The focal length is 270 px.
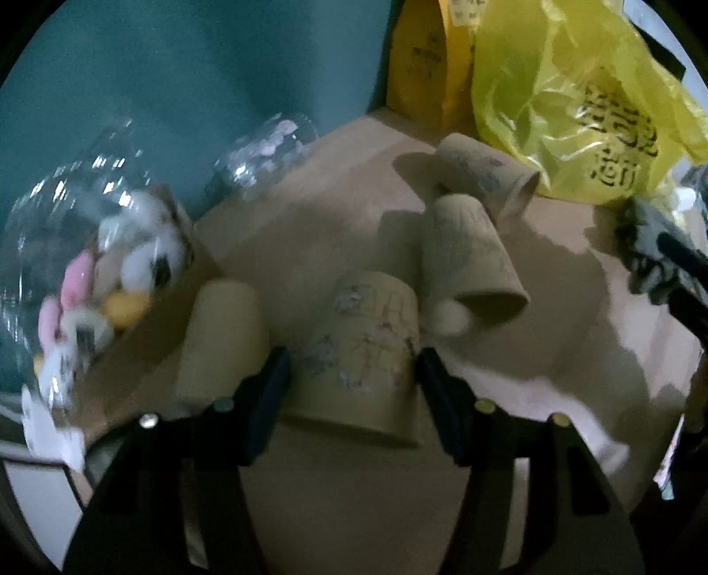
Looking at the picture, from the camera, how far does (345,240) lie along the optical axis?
20.9 cm

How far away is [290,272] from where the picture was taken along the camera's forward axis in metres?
0.203

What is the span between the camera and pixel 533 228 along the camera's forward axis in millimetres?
201

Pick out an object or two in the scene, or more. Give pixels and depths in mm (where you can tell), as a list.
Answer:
- yellow box (425,67): 217 mm
- plain cup (223,336): 138 mm
- clear wrapper (265,155)

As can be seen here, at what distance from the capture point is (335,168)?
0.803ft

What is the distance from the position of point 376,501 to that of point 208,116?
324mm

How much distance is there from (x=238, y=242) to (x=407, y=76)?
269 millimetres

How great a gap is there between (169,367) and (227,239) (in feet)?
0.396

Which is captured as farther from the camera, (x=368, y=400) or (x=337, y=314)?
(x=337, y=314)

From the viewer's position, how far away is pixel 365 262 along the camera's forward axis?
0.198 meters

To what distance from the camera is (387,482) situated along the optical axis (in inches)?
5.69

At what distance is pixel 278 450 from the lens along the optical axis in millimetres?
156

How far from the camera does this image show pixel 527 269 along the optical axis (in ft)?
0.619

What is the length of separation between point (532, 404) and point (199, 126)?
0.346m

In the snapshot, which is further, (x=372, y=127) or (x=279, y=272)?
(x=372, y=127)

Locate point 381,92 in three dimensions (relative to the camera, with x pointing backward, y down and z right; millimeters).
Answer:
(-281, -253, 39)

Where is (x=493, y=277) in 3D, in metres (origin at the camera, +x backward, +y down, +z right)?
(-0.123, -0.006, 0.071)

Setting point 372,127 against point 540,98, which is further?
point 372,127
